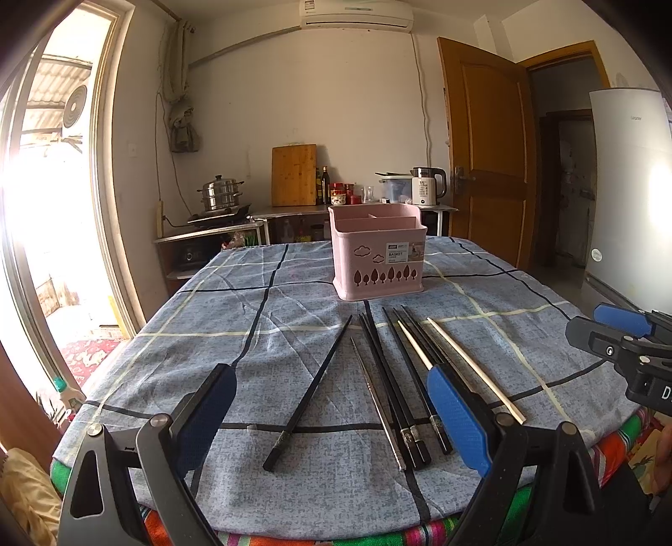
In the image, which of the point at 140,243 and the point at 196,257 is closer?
the point at 140,243

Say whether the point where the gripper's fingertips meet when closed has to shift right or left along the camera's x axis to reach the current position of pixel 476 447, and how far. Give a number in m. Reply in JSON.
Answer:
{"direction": "right", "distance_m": 0.045}

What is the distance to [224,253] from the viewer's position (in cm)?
72.0

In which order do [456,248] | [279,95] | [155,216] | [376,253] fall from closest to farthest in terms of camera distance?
[376,253] → [456,248] → [155,216] → [279,95]

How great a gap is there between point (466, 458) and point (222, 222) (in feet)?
4.984

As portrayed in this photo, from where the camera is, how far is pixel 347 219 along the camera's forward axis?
440 mm

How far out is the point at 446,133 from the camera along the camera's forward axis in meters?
1.525

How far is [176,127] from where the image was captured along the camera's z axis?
1.304 meters

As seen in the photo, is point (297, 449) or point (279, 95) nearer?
point (297, 449)

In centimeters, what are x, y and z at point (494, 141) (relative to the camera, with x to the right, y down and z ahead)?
(106.1, -100.1, 122.5)

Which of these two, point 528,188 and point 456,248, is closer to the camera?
point 456,248

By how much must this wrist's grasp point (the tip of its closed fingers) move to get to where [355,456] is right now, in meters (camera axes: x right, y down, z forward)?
(0.018, 0.089, 0.038)

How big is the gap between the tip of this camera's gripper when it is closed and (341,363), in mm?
149

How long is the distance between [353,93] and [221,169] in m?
1.099

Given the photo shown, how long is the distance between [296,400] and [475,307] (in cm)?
29.4

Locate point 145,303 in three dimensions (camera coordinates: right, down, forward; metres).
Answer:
(-1.118, 0.054, 1.250)

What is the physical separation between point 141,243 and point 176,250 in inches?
11.65

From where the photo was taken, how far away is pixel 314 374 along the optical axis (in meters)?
0.258

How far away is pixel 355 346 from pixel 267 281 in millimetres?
261

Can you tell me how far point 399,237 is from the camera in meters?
0.381

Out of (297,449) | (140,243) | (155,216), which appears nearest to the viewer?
(297,449)

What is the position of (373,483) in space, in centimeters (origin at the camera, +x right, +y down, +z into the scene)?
(2.9, 13.4, 14.5)

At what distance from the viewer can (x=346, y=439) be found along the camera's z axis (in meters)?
0.184

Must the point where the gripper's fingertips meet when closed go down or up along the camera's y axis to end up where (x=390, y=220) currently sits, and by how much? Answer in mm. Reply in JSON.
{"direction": "up", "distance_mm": 157}

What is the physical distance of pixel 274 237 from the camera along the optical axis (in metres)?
1.561

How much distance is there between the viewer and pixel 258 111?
1.445 metres

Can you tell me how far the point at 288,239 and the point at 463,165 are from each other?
4.114 ft
